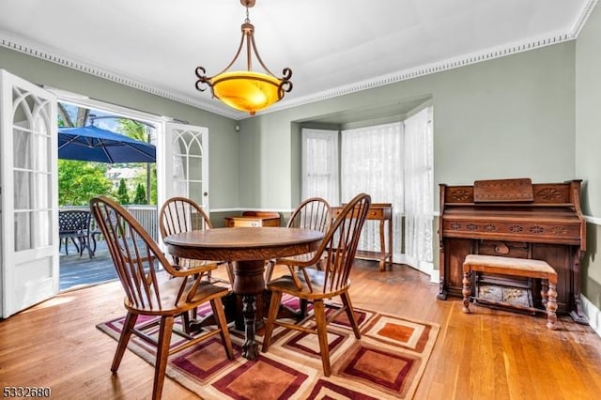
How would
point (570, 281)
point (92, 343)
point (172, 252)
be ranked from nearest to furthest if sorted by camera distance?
point (172, 252), point (92, 343), point (570, 281)

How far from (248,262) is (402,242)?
3038mm

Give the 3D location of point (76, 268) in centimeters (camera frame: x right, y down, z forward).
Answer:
(-328, 100, 412)

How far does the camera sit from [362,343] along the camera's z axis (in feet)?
6.21

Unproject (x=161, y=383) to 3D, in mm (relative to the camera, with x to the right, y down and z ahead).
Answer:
(-660, 868, 1332)

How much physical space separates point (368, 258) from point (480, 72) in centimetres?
263

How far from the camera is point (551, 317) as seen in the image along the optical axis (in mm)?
2123

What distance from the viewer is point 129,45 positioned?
9.12 ft

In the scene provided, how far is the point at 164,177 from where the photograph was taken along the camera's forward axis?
12.8 feet

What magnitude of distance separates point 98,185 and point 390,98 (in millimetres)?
8144

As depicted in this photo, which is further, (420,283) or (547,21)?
(420,283)

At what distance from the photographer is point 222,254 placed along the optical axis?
1.47 metres

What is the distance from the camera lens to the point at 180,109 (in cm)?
422

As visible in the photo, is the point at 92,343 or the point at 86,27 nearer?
the point at 92,343

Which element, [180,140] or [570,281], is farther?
[180,140]

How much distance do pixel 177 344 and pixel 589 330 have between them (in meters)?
2.98

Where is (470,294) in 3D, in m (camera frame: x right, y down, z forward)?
(1.54, 0.86, 2.55)

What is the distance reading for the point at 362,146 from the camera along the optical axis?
183 inches

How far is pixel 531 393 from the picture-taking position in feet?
4.58

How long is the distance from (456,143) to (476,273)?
54.6 inches

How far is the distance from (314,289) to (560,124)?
279 cm

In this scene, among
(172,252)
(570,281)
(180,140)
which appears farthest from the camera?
(180,140)

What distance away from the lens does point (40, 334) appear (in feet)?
6.74
